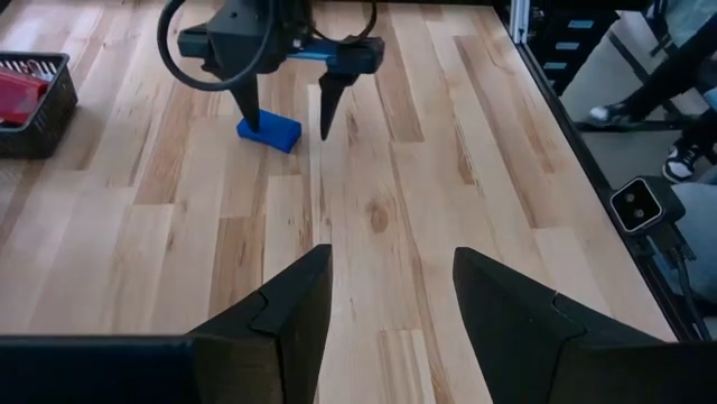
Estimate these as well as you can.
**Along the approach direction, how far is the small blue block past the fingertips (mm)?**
298 mm.

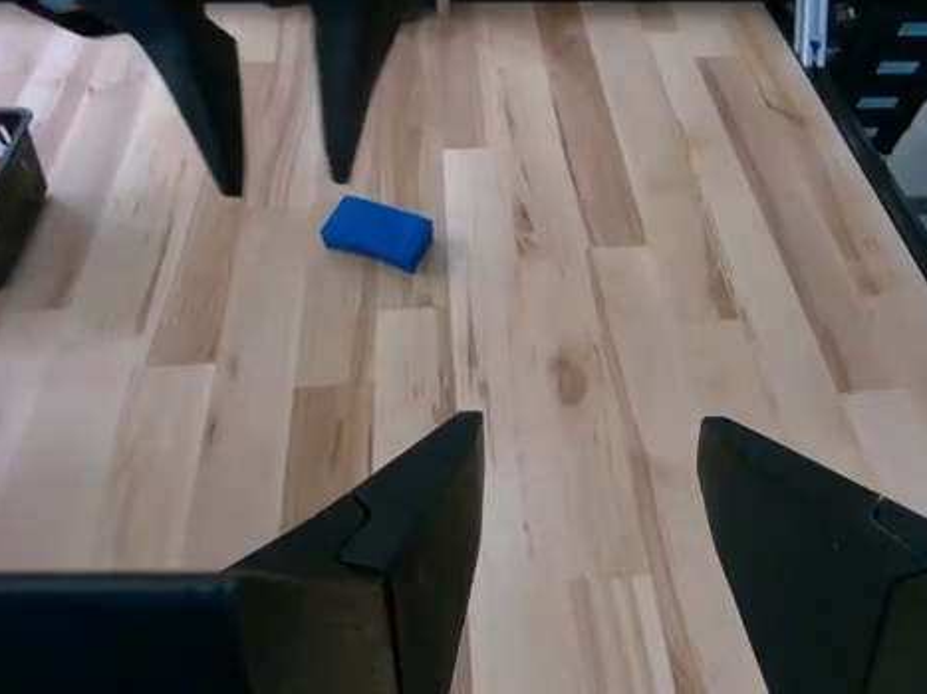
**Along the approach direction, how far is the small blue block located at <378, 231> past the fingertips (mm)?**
301 mm.

